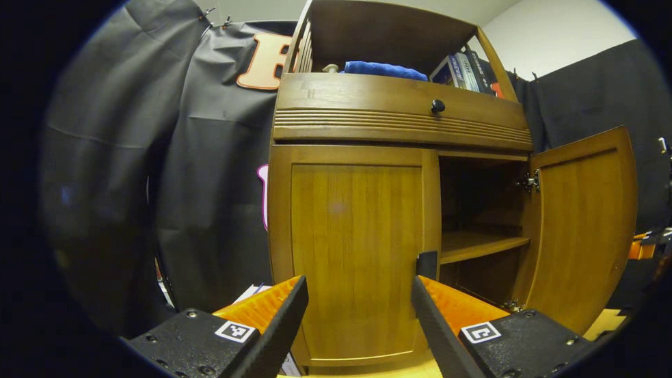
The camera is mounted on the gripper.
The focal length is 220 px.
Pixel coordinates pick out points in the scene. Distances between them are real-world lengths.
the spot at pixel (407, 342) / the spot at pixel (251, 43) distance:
112.4 cm
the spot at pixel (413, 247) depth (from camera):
31.6 cm
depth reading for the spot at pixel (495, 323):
6.1 cm
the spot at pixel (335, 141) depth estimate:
32.7 cm
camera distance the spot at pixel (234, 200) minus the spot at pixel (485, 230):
11.5 cm
